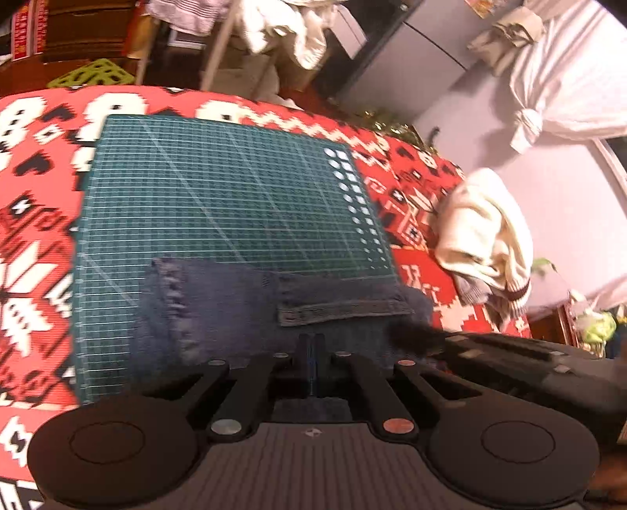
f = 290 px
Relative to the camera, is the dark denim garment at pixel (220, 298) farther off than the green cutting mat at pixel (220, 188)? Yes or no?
No

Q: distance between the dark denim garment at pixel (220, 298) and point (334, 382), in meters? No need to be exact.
Just about 0.10 m.

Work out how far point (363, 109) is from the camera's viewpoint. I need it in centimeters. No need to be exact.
I'd estimate 138 cm.

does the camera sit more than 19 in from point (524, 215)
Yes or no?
Yes

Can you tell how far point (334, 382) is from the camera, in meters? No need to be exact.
The camera is 0.10 m from point (334, 382).

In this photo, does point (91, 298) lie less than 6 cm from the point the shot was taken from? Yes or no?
No

